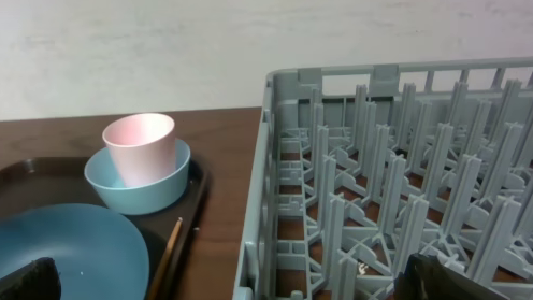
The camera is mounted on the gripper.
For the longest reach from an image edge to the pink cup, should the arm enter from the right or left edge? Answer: right
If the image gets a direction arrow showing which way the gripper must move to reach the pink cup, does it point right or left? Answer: left
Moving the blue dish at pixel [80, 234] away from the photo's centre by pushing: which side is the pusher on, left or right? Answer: right
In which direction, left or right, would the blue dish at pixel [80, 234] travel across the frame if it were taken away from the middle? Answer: left
